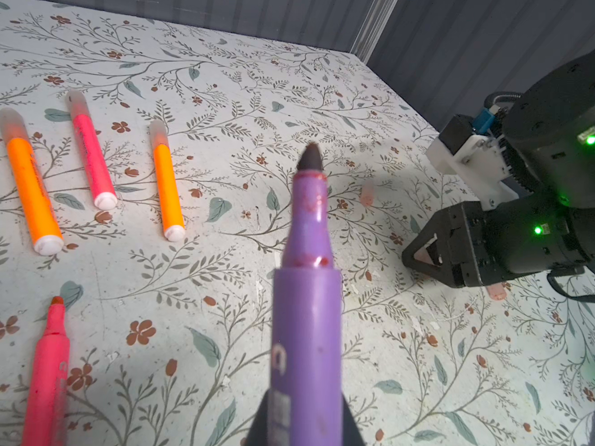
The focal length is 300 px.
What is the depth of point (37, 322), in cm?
17.6
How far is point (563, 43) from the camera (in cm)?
52.7
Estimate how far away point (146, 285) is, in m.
0.21
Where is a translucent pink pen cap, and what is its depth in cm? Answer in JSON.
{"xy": [11, 122], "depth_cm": 23.9}
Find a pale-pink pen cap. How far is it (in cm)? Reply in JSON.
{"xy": [158, 131], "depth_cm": 29.5}
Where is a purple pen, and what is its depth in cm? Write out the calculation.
Position in the image: (305, 395)
Edges: (272, 322), (340, 323)
Span in pixels = √((340 − 272)² + (323 − 322)²) = 68 px
Actual span ≈ 1.2 cm
Depth = focal length × actual span / span in pixels = 300 × 1.2 / 68 = 5.3 cm
